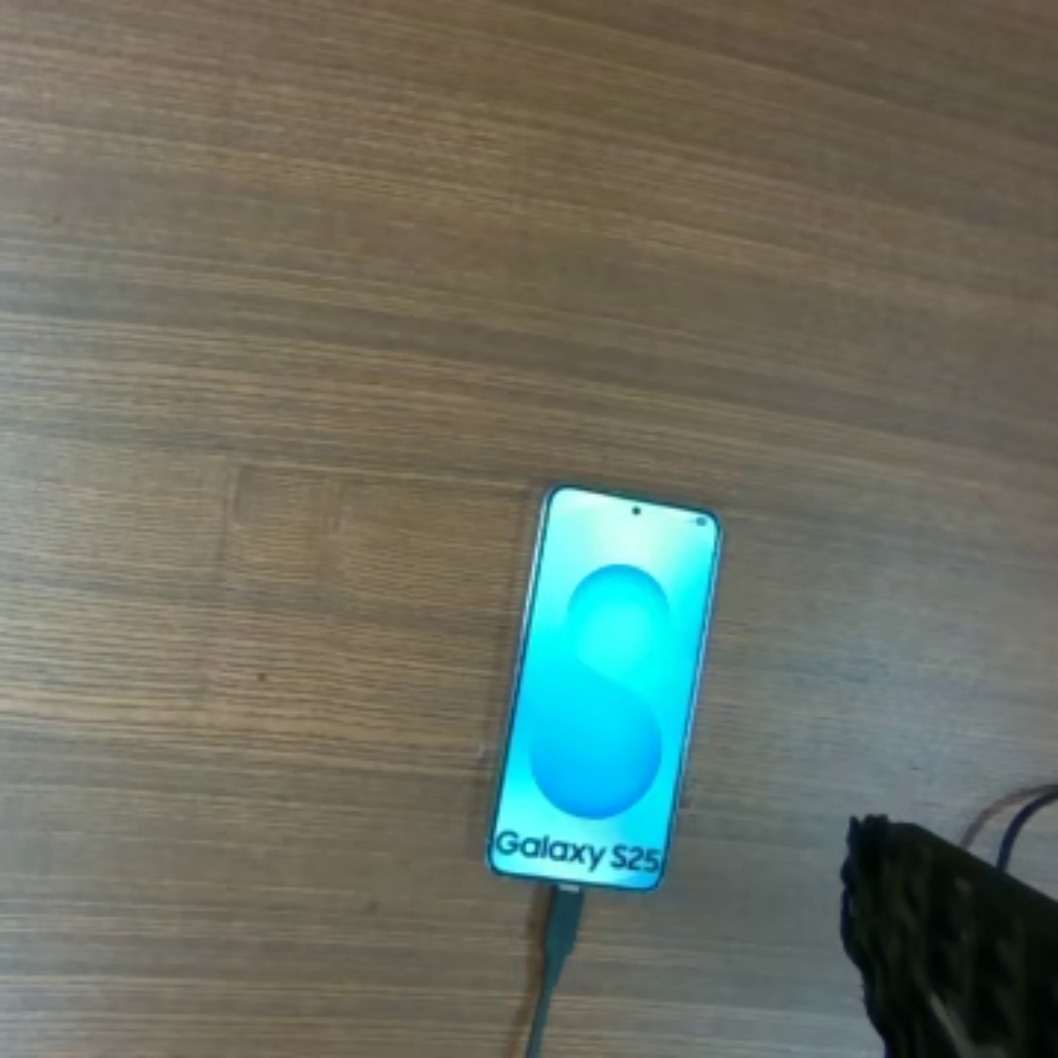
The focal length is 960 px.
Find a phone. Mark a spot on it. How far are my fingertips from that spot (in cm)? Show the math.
Where the fingertips would meet: pixel (406, 869), depth: about 9.5 cm
Phone: pixel (627, 559), depth: about 35.6 cm
Forward = object depth - fingertip depth = 35.6 - 9.5 = 26.1 cm
Right of the fingertips: about 8.0 cm
Down from the fingertips: about -2.3 cm
Total distance = sqrt(forward^2 + right^2 + down^2) = sqrt(26.1^2 + 8.0^2 + (-2.3)^2) = 27.4 cm
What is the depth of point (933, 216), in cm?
38.9
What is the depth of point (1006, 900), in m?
0.08
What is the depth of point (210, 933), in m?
0.34
